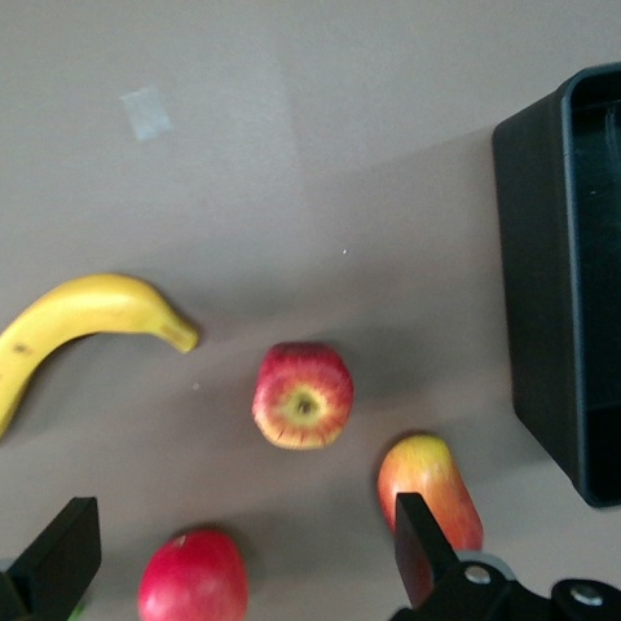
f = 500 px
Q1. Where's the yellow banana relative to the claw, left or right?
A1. left

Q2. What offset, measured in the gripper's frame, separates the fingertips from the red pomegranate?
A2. left by 5.1 cm, down by 13.4 cm, forward by 16.7 cm

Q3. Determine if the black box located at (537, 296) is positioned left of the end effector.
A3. nope

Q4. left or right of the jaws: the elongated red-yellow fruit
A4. right

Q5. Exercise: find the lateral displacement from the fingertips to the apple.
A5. right by 2.3 cm

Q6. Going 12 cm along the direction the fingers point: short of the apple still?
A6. yep

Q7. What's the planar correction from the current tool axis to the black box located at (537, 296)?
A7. right by 16.8 cm, up by 6.1 cm

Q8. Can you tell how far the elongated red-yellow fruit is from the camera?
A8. 34.4 cm

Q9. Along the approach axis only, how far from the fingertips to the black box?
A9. 15.0 cm

